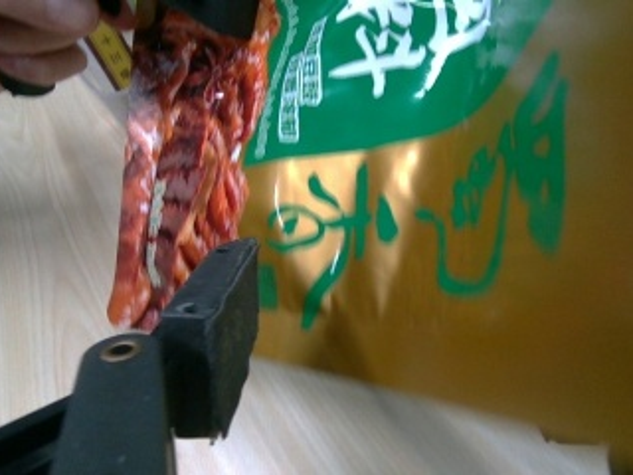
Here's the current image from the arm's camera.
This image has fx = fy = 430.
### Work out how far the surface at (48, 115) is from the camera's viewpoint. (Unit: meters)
Approximately 0.419 meters.

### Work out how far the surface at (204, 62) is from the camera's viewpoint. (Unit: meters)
Approximately 0.146 meters.

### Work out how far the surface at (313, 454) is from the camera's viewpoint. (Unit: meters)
Approximately 0.155 meters.

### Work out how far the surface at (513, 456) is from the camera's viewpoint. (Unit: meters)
Approximately 0.139 meters.

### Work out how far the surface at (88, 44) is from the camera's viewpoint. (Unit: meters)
Approximately 0.280 meters.

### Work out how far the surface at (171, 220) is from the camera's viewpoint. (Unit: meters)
Approximately 0.156 meters.

